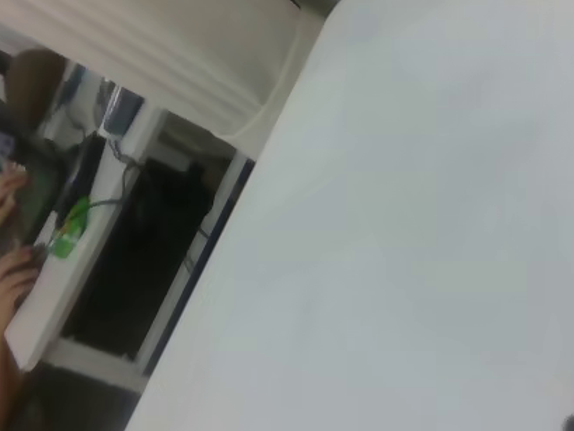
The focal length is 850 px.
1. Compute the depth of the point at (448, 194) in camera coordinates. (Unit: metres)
0.462 metres
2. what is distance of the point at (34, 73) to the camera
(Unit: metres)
2.594 metres
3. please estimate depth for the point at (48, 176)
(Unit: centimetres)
203.7 centimetres
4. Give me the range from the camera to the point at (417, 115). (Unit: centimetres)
52.3 centimetres
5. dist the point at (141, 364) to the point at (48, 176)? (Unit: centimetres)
57.1 centimetres
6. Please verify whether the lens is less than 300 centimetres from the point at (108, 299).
Yes
